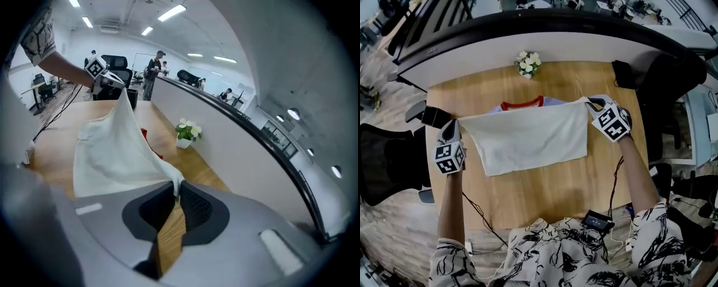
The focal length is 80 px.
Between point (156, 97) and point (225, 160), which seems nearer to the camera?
point (225, 160)

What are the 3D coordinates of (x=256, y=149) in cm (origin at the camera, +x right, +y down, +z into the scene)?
(26.9, 3.2, 23.5)

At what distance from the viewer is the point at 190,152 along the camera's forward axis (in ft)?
1.417

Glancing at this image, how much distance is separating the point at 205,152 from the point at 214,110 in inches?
8.00

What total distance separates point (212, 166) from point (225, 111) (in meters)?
0.258

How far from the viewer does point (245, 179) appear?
0.272m

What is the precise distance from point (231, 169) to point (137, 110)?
0.676m

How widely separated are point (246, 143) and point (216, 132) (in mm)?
129

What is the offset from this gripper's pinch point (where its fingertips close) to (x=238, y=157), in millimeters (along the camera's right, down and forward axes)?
(241, 16, 183)

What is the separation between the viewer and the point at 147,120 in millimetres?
514

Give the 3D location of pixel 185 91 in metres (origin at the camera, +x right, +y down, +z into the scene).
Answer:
(0.033, -0.276, 0.442)

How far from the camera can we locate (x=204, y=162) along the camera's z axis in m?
0.413

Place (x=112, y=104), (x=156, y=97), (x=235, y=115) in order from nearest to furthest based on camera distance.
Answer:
(x=235, y=115), (x=112, y=104), (x=156, y=97)

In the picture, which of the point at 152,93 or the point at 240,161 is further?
the point at 152,93

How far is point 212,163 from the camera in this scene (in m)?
0.386

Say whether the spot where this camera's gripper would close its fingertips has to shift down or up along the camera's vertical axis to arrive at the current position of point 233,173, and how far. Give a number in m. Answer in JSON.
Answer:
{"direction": "down", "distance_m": 0.088}

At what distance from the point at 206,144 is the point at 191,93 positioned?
27.7cm

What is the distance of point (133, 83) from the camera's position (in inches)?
149.64

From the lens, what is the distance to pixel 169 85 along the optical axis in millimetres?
539

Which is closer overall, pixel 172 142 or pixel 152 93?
pixel 172 142

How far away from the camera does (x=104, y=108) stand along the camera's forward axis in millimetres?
439

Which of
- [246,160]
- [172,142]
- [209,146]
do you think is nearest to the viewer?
[246,160]

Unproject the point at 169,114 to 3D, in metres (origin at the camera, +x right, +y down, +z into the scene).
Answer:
(-0.066, -0.182, 0.586)

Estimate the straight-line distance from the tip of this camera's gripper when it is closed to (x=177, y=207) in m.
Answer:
0.190

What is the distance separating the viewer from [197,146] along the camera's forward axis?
0.443 meters

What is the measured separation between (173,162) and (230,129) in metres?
0.265

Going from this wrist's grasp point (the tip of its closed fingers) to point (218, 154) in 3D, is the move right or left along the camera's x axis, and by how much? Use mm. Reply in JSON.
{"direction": "right", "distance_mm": 185}
